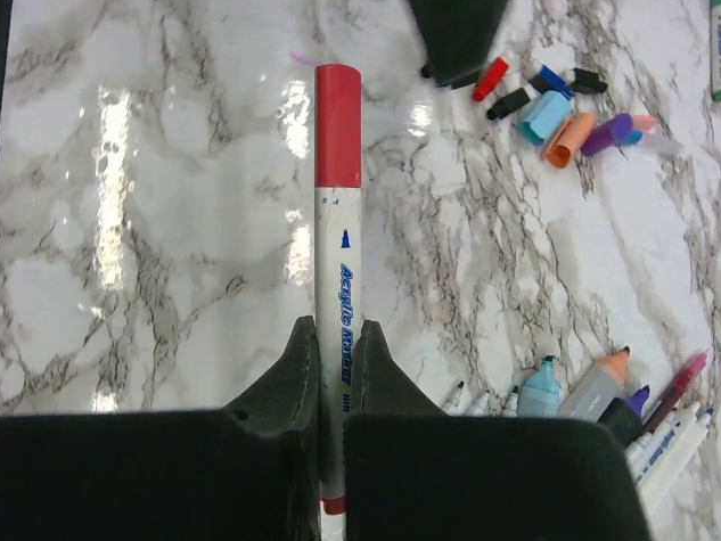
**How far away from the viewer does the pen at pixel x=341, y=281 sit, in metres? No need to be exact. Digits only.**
0.11

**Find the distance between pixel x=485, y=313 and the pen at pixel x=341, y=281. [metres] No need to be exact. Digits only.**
0.21

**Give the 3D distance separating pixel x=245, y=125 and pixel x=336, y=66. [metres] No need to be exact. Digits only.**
0.18

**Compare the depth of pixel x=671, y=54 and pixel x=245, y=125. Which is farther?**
pixel x=671, y=54

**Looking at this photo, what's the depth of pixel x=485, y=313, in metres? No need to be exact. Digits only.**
0.30

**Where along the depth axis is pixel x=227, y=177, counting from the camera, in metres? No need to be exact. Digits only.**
0.26

